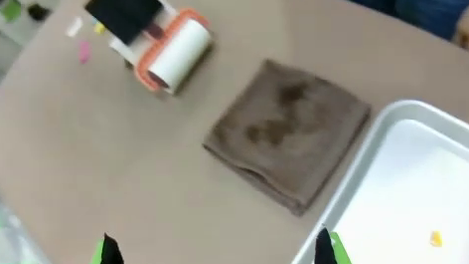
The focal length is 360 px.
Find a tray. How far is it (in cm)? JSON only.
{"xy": [425, 174], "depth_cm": 37.4}
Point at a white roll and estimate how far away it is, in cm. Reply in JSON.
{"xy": [187, 47], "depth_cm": 52.0}
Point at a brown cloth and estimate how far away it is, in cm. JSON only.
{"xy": [286, 132], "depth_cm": 45.5}
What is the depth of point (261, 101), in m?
0.49
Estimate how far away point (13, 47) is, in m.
2.39
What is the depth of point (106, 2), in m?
0.48
